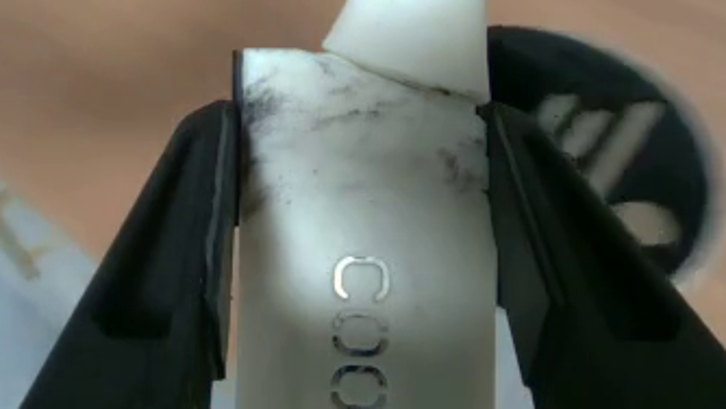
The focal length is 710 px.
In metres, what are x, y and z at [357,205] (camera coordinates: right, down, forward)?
(-0.001, 0.000, 0.122)

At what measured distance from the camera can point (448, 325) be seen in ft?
0.408

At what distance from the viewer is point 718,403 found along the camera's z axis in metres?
0.077

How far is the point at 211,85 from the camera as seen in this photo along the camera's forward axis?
589 millimetres

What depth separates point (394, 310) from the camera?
122 millimetres

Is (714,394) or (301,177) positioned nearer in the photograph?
(714,394)

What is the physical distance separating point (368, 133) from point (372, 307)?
30 mm

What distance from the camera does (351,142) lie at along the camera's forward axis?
0.123 metres

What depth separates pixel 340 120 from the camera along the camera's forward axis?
0.124 meters

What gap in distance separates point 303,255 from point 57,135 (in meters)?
0.500

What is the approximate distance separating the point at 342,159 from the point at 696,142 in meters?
0.220

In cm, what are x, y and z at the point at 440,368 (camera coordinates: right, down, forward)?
(1.3, 2.8, 12.5)

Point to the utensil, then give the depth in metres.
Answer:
(364, 253), 0.121 metres

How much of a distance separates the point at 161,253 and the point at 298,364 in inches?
1.45

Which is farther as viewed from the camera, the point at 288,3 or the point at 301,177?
the point at 288,3

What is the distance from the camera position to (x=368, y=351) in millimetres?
122

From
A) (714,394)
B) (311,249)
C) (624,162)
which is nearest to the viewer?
(714,394)

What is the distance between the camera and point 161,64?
1.987 ft
